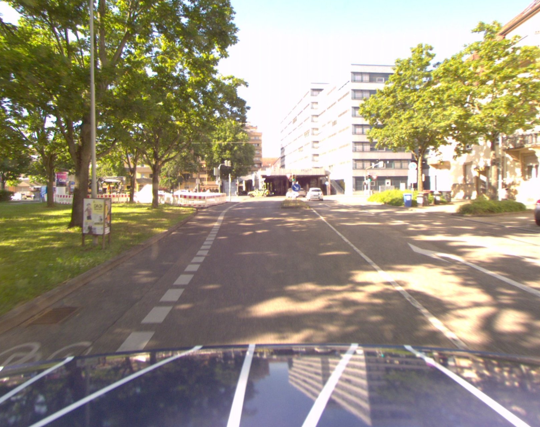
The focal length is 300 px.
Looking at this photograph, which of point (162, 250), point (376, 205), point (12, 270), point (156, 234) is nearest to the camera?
point (12, 270)

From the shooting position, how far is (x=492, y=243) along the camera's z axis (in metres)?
9.43

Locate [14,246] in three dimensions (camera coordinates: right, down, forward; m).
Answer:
(-7.34, 0.93, 8.30)

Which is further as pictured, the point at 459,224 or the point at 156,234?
the point at 459,224

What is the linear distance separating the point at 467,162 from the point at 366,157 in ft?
115

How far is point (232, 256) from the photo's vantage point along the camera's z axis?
7.82 meters

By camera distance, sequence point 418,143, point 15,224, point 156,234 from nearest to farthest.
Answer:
1. point 156,234
2. point 15,224
3. point 418,143

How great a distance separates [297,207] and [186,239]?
1217 cm

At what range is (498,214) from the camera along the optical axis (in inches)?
664

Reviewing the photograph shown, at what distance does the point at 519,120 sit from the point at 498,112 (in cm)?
248

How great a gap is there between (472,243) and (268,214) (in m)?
10.7

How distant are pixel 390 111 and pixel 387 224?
50.8 ft

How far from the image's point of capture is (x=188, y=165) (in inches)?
2686

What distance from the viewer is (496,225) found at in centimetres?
1358

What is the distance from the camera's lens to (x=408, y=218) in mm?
16455

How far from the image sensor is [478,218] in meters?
16.1

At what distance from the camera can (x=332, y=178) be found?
255 ft

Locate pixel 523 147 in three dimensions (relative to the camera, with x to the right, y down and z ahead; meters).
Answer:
(18.46, -4.92, 23.13)

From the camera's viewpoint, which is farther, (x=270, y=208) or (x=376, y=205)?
(x=376, y=205)

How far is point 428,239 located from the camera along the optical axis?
9.97 metres

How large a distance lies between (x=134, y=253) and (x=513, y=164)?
1169 inches

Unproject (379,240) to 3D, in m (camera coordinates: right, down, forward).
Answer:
(3.34, 0.80, 9.73)

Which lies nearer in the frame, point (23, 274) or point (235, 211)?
point (23, 274)
